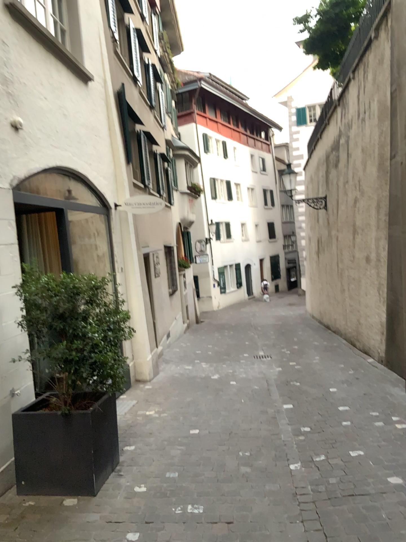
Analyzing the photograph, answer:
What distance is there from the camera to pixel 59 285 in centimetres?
326

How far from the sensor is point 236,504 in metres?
3.02

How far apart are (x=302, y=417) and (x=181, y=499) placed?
1923mm

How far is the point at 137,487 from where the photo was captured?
3320 millimetres

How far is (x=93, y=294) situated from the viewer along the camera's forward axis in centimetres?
360

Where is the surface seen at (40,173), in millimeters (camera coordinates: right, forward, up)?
(-1579, 4379, 923)

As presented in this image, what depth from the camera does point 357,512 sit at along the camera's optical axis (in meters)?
2.79

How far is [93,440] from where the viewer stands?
11.1 feet

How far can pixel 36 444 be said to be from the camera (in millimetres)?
3309

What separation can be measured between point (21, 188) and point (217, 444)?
287 centimetres

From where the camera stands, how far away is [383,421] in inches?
169

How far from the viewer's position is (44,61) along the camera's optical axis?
472cm

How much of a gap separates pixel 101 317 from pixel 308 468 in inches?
77.6

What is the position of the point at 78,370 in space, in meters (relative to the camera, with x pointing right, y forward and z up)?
(-0.91, 3.30, -0.73)

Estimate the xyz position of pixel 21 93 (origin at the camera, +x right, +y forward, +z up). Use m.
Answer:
(-1.64, 4.09, 1.58)

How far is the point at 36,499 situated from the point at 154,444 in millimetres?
1152
